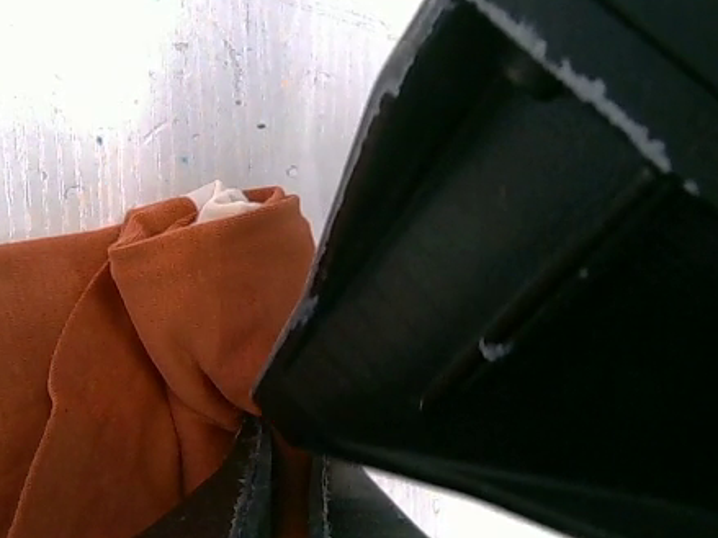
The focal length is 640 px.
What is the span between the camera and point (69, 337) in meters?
0.119

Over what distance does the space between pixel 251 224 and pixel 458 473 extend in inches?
2.63

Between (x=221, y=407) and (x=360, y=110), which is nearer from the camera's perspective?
(x=221, y=407)

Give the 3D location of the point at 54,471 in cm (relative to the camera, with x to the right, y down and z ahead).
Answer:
(-5.7, 3.8, 11.4)

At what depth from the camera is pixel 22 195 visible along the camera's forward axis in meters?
0.123

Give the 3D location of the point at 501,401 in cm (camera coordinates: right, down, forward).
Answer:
(1.7, 1.6, 7.5)

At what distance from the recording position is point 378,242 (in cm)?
7.8

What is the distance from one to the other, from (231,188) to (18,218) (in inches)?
1.90

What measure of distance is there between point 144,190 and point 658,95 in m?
0.115

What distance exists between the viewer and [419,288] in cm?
7.7

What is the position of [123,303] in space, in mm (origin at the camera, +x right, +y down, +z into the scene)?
(-47, 7, 126)

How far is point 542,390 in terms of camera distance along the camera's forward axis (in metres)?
0.070

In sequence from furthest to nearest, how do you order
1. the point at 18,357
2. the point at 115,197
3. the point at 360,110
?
the point at 360,110 > the point at 115,197 > the point at 18,357

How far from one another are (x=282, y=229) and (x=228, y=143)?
0.037 meters

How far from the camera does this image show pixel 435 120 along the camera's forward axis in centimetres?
6.2

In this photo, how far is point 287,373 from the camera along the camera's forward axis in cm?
9.8

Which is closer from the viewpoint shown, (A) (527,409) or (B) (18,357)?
(A) (527,409)

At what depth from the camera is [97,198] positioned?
0.436 feet

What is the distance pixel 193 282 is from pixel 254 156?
0.048 m

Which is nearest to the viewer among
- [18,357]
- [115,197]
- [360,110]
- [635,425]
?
[635,425]

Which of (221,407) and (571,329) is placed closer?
(571,329)

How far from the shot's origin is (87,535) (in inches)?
4.60

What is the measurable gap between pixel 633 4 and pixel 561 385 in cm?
3.9
